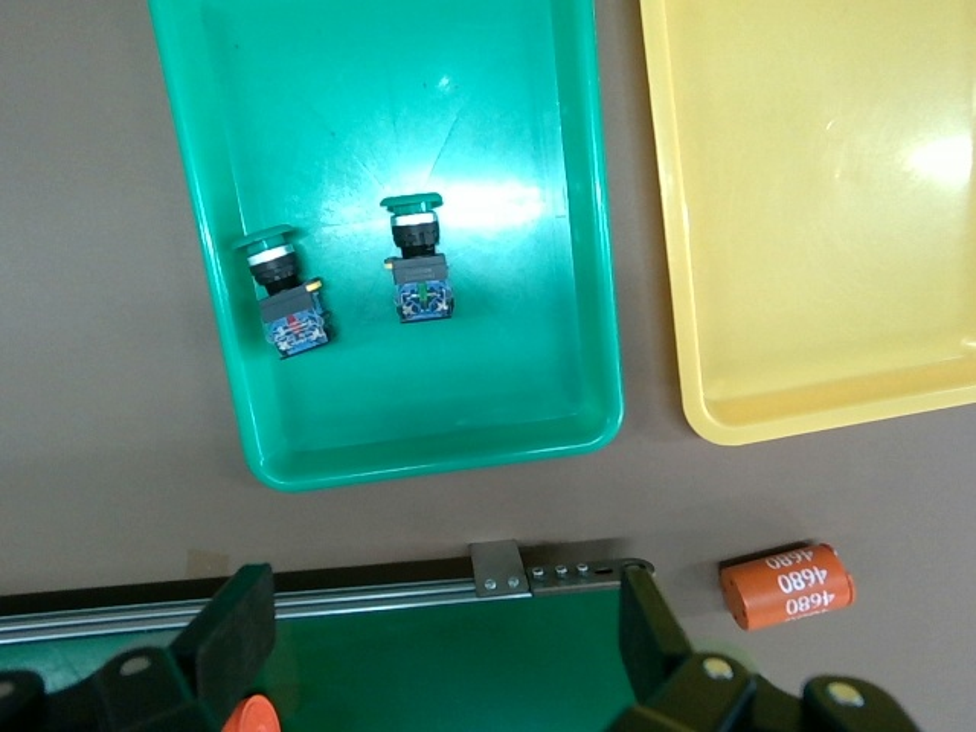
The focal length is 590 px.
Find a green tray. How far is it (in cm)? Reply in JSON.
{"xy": [459, 92], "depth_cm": 37.2}
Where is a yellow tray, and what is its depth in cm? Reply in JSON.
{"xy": [809, 229], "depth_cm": 40.1}
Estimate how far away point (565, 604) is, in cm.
37.3
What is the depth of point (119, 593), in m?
0.423
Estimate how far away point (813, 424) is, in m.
0.404
